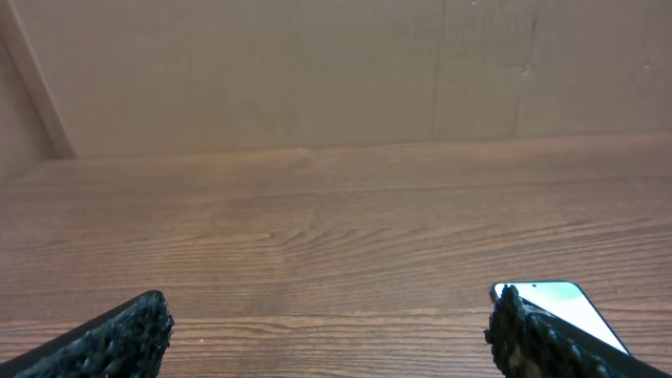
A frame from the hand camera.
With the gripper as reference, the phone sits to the right.
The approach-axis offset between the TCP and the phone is 14.9 centimetres.
